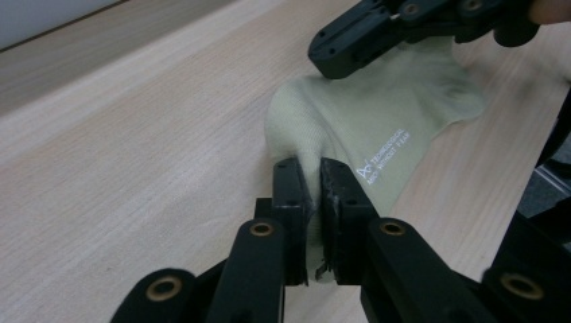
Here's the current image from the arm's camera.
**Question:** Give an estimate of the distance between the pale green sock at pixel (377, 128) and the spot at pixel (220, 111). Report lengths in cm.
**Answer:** Around 8.0 cm.

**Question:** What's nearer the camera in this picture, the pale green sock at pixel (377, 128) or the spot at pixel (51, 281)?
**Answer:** The spot at pixel (51, 281) sits closer.

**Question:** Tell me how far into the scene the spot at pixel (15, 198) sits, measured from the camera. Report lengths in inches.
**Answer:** The depth is 4.5 in.

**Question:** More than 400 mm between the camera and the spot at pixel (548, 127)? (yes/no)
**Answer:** No.

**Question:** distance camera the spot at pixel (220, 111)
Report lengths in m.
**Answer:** It's about 0.150 m away.

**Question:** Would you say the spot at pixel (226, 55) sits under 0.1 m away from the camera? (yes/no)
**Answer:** No.

